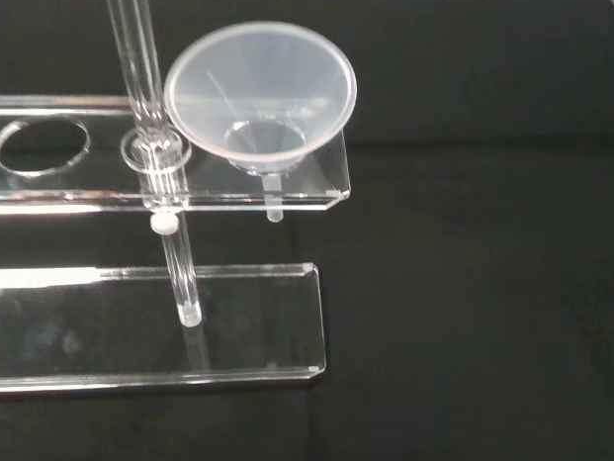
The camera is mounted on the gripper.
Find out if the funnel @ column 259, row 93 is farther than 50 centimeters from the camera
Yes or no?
no

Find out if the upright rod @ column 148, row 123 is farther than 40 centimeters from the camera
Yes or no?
no

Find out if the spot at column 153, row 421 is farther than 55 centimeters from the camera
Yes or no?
no

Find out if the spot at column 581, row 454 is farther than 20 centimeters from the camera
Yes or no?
yes

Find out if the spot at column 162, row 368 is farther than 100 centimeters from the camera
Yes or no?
no

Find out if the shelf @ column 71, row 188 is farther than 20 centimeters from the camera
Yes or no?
yes

